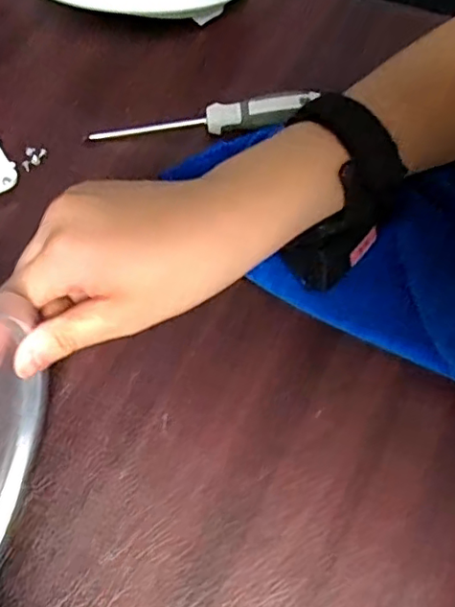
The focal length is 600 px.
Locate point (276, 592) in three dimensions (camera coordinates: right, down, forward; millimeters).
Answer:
(24, 147, 326)

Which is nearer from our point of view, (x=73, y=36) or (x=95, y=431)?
(x=95, y=431)

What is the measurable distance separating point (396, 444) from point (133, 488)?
0.490 feet

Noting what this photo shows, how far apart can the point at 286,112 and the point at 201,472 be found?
268 millimetres

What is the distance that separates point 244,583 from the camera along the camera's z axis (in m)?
0.327

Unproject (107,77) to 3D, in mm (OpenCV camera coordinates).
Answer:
(-118, -223, 570)

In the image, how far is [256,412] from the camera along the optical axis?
1.219ft

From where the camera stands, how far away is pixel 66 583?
1.070 ft

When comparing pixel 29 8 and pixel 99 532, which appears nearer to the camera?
pixel 99 532

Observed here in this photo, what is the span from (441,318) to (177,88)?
0.362 meters

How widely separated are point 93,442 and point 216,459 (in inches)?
2.93

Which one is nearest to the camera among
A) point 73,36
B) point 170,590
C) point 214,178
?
point 214,178

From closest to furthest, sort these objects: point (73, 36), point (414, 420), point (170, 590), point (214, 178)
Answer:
point (214, 178) → point (170, 590) → point (414, 420) → point (73, 36)

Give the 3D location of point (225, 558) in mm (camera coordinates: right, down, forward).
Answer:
(-2, 134, 332)

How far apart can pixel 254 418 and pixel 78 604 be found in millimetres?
138

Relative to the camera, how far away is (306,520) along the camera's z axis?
0.342 metres

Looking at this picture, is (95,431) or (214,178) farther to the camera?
(95,431)

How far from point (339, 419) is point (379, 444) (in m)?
0.025

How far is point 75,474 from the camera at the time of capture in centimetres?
35.3

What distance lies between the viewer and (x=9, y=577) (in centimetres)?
32.7

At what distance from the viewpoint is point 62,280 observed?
249 millimetres

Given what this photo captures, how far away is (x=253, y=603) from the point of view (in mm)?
323

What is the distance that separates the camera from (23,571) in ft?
1.077
